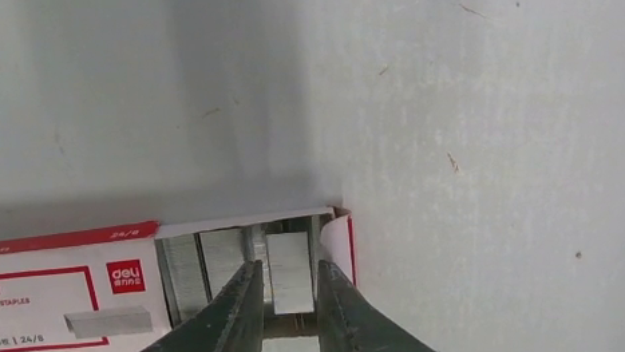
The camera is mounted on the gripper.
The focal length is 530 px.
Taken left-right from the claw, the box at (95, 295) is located 5.9 centimetres left.
